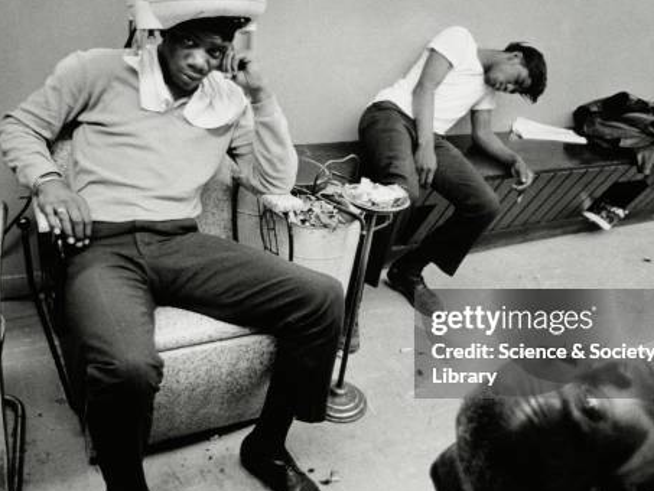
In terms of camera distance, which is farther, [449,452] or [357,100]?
[357,100]

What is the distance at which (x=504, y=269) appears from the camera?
3.12m

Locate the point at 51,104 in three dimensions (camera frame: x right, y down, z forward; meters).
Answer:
(-0.73, -0.37, 1.66)

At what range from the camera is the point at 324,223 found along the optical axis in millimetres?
1927

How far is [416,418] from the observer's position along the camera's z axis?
2.03 m

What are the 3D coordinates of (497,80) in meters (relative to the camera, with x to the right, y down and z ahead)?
(0.74, -0.72, 2.72)

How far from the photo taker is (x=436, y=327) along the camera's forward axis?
8.10ft

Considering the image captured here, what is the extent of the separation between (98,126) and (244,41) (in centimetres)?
76

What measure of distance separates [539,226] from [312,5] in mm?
1730

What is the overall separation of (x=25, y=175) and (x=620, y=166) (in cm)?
279

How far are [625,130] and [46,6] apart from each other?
109 inches

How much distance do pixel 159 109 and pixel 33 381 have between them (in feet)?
3.33

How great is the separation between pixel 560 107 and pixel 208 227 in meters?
2.45

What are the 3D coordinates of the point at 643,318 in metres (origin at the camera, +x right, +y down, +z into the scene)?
(1.21, 0.28, 2.39)

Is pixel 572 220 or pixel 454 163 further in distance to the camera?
pixel 572 220

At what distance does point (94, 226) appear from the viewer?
1.62m

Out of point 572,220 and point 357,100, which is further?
point 572,220

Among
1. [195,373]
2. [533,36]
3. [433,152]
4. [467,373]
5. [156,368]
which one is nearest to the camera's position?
[156,368]

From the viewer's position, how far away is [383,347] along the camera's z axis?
7.82ft

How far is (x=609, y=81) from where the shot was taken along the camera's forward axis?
3.64 metres

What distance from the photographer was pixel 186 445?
1.85 m

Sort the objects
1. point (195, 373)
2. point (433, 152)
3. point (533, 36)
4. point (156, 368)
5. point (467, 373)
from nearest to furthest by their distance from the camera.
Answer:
point (156, 368) < point (195, 373) < point (467, 373) < point (433, 152) < point (533, 36)

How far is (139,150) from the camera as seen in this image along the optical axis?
1686 mm
